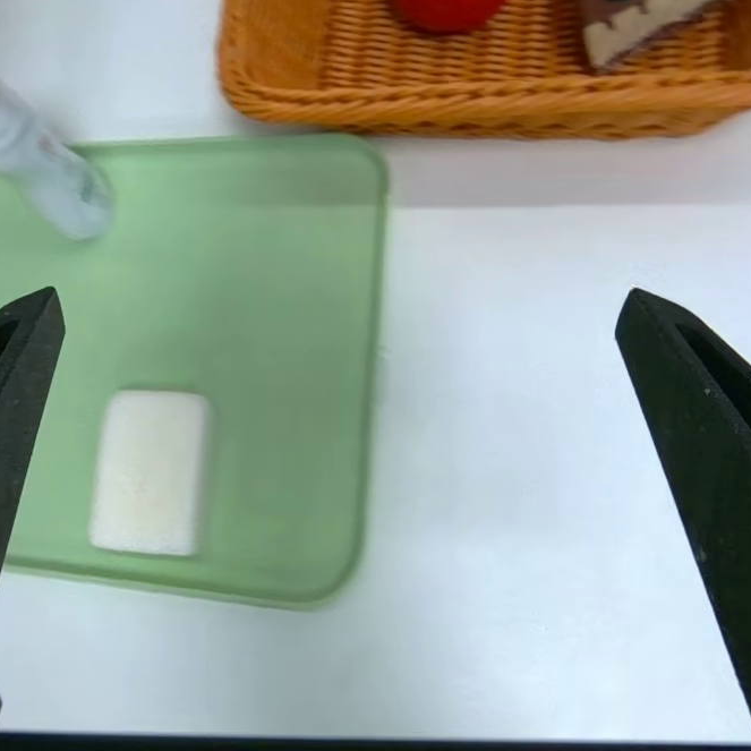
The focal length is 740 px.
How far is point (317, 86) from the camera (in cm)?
44.7
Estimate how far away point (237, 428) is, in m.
0.414
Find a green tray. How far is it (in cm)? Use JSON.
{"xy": [219, 293], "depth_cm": 43.9}
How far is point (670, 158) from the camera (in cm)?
39.8
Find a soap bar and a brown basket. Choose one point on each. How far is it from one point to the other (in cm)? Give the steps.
Soap bar: at (154, 432), depth ≈ 39.7 cm
Brown basket: at (325, 63), depth ≈ 45.5 cm
Gap across the image ≈ 24.2 cm
Depth gap = 45.5 − 39.7 = 5.8 cm
Distance = √(gap across the image² + depth gap²) = √(24.2² + 5.8²) = 24.9 cm
